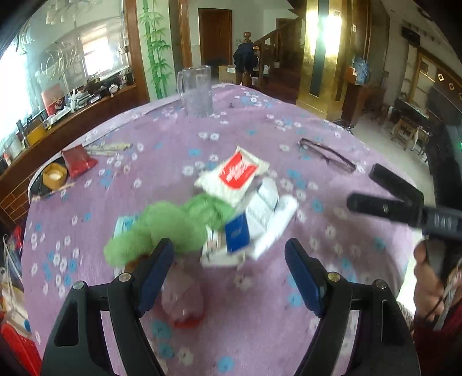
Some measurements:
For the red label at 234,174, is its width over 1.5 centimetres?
yes
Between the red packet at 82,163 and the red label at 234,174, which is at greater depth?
the red packet
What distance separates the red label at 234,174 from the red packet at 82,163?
393 millimetres
